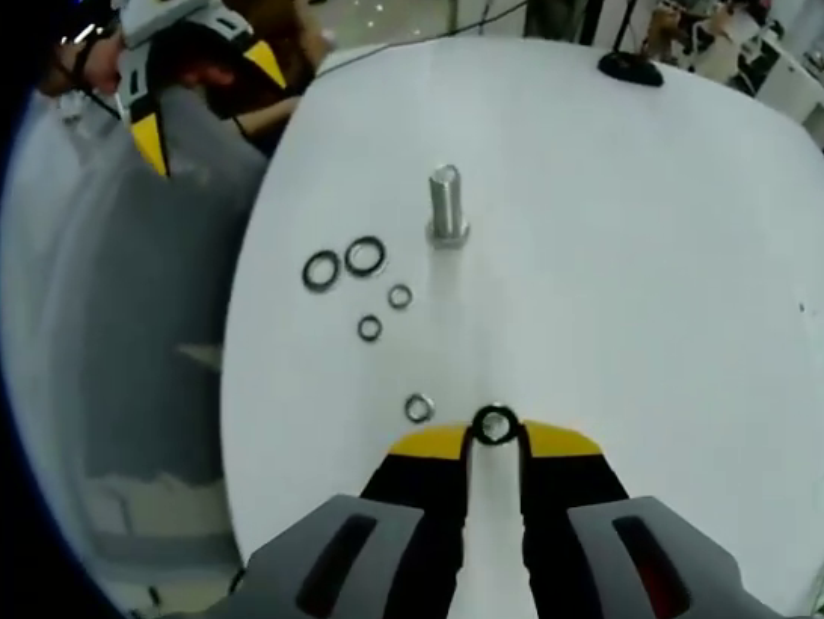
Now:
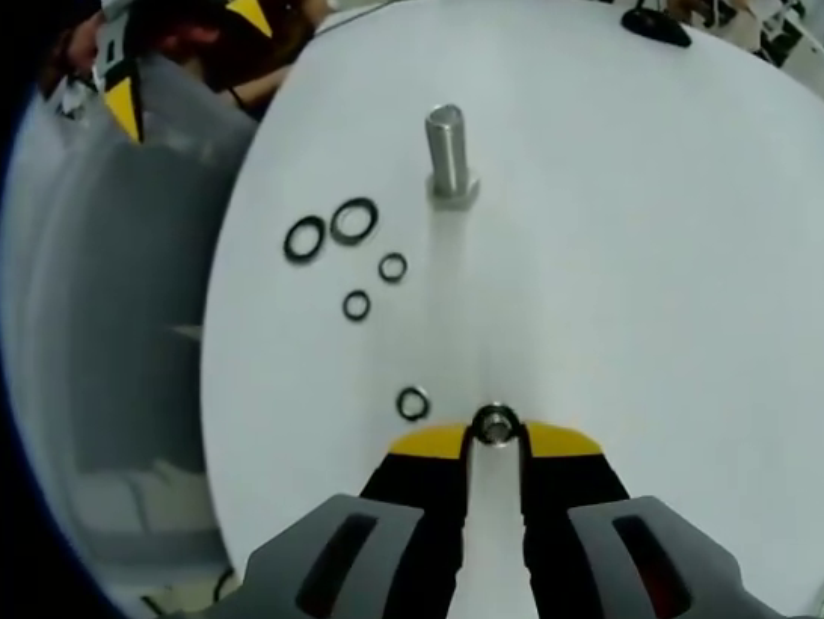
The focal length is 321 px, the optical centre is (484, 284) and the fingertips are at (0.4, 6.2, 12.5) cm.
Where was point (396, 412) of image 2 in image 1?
[403, 415]
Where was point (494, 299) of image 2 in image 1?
[485, 322]
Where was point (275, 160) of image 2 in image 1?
[288, 197]
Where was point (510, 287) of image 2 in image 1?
[499, 312]
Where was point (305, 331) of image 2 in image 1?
[323, 349]
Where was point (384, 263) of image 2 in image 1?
[392, 293]
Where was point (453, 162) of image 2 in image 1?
[450, 211]
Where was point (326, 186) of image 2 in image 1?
[337, 222]
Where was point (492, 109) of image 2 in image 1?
[481, 159]
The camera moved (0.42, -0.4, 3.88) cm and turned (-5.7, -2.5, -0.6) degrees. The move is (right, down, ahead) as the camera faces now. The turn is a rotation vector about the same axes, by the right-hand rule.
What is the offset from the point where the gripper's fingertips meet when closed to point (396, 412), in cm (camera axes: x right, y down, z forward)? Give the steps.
Same point in image 1: (403, 415)
Lens distortion: too large to triangulate
Depth by eye ~ 15.8 cm
Right of the camera ~ -4.7 cm
Down from the camera ~ 6.8 cm
Offset = (right, down, depth) - fingertips = (-4.7, 6.8, 15.8) - (0.4, 6.2, 12.5) = (-5.1, 0.6, 3.3) cm
Between the fingers? no
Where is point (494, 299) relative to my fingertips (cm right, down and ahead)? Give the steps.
Same point in image 1: (485, 322)
Lens distortion: small
Corrected for the turn = (485, 322) rotated by (5.7, 2.5, 0.6) degrees = (499, 290)
Disparity in y = 290 - 299 = -9 px, too small to triangulate
Depth by eye ~ 17.8 cm
Right of the camera = (x - centre x) * depth / focal length = (494 - 484) * 17.8 / 321 = 0.6 cm
Down from the camera = (y - centre y) * depth / focal length = (299 - 284) * 17.8 / 321 = 0.8 cm
Offset = (right, down, depth) - fingertips = (0.6, 0.8, 17.8) - (0.4, 6.2, 12.5) = (0.2, -5.4, 5.3) cm
Between the fingers? no
